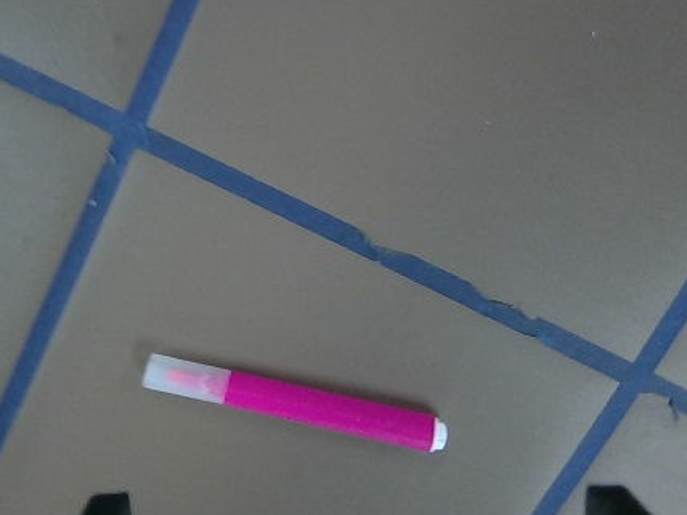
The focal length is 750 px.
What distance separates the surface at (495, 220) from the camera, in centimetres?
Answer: 31.2
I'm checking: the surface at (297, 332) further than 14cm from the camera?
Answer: Yes
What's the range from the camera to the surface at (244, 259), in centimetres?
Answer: 31.6
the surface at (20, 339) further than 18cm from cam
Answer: Yes
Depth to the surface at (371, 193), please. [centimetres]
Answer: 30.9
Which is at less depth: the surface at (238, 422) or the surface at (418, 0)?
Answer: surface at (418, 0)
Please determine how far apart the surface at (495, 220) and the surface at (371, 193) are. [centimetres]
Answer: 5.2
